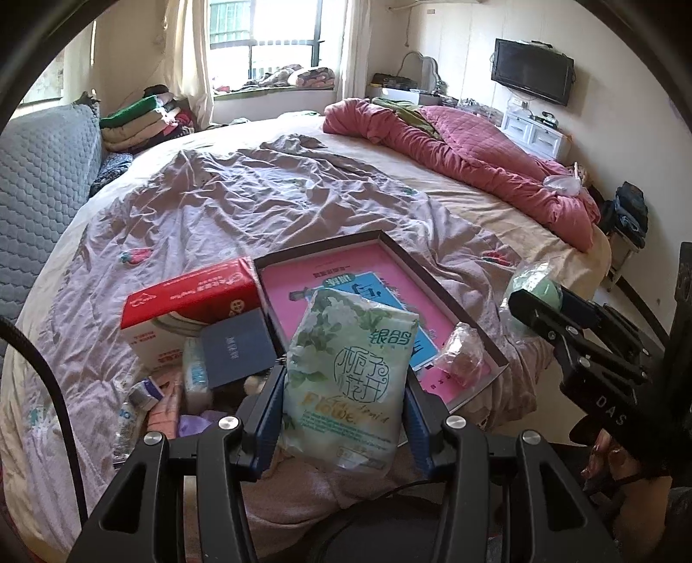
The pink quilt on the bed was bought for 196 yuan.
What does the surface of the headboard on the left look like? It has a quilted, stitched texture.
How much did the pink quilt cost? The pink quilt cost 196 yuan.
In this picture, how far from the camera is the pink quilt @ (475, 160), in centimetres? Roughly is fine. 71 cm.
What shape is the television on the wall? A flat rectangle
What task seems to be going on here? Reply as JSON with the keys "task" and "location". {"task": "picking up and sorting small packaged items", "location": "on a bed"}
